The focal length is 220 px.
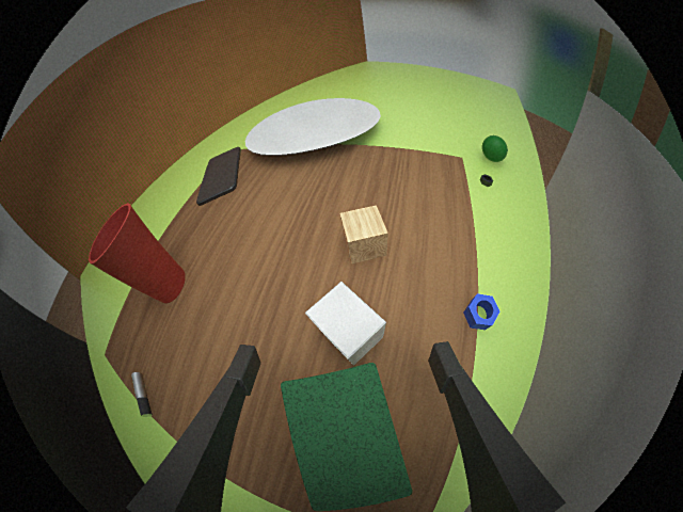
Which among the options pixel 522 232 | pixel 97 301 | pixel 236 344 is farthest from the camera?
pixel 97 301

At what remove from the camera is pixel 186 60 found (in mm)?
310

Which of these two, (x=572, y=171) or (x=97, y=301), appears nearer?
(x=97, y=301)

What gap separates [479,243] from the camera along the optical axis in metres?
0.200

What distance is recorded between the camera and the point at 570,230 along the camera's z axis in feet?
1.699

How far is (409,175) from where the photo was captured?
0.266 metres

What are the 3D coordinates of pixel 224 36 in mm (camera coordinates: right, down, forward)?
(-325, -609, 343)

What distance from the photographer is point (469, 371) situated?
0.138 metres

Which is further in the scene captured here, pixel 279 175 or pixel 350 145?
pixel 350 145

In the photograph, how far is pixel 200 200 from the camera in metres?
0.293

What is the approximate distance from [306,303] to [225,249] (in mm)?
126

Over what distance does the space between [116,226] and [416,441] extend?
1.135 ft

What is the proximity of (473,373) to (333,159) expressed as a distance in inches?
12.18

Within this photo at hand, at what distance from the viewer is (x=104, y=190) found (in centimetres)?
29.6

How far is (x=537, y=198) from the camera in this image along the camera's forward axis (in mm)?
224

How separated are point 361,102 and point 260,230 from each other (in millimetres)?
345

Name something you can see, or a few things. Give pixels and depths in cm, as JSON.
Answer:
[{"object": "cup", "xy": [137, 256], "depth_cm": 14.7}, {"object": "sponge", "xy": [345, 440], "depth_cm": 10.3}, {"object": "nut", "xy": [487, 306], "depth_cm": 15.7}, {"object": "block", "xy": [347, 322], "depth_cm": 13.1}, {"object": "ball", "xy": [494, 148], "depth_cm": 24.6}, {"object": "battery", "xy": [141, 395], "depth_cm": 13.4}]

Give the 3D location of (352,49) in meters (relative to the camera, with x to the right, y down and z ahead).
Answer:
(0.054, -1.002, 0.759)
